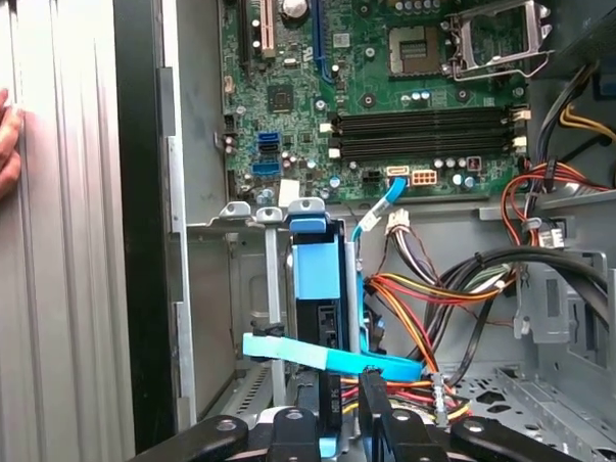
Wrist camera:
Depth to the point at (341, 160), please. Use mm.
337 mm
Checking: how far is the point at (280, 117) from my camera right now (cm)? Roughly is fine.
34 cm
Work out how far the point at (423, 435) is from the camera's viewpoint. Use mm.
98 mm
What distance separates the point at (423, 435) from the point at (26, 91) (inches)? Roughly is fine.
18 in
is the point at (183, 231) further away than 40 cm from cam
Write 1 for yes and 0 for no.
0
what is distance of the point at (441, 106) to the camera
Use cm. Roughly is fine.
33 cm
